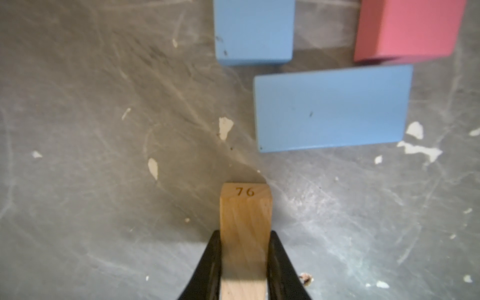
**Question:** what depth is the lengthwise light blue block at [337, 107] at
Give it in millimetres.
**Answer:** 67 millimetres

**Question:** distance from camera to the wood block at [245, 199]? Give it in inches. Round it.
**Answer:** 3 inches

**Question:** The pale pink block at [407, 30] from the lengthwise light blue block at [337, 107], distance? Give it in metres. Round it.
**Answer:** 0.03 metres

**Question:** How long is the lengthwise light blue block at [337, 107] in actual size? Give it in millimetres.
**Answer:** 61 millimetres

